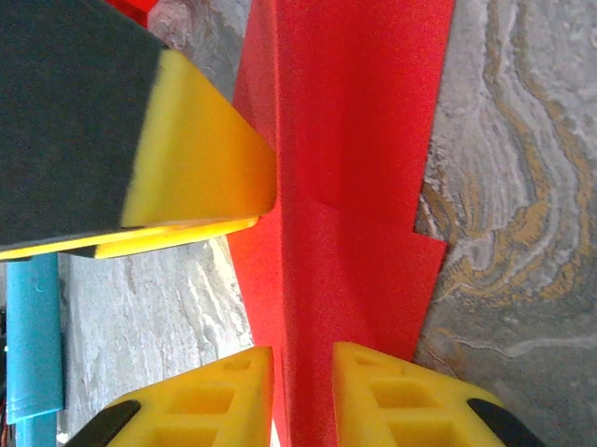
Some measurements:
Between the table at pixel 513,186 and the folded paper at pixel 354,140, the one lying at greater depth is the folded paper.
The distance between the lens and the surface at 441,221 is 0.090 m.
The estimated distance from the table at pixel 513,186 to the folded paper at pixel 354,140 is 0.045 m.
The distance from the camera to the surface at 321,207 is 0.113 m.
